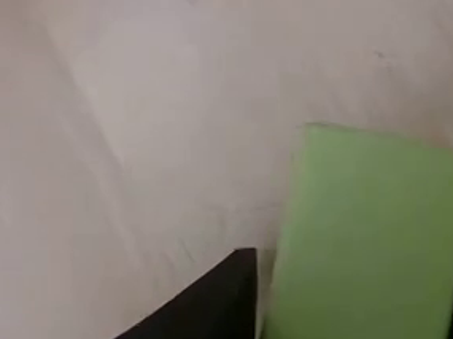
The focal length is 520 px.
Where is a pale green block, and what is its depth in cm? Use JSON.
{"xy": [377, 225], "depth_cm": 7.8}
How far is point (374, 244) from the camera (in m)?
0.078
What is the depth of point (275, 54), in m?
0.114
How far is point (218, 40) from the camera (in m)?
0.116
